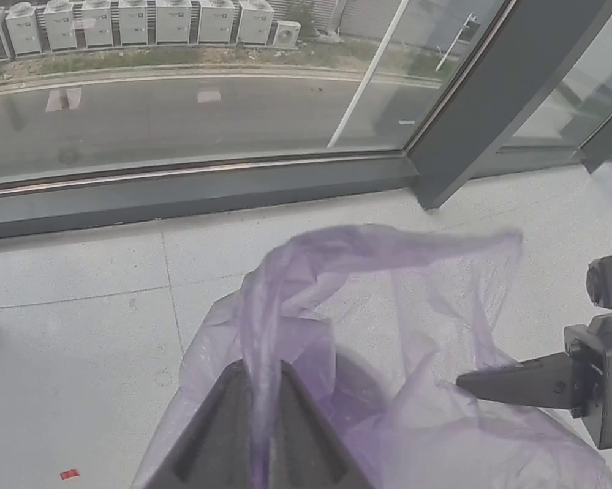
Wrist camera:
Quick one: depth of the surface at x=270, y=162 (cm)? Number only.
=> 64.8
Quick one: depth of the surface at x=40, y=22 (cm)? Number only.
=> 23.1
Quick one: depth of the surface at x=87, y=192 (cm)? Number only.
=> 48.0
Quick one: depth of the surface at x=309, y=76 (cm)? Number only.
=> 48.5
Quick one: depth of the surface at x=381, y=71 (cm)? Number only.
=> 52.9
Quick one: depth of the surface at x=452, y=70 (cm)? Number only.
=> 59.1
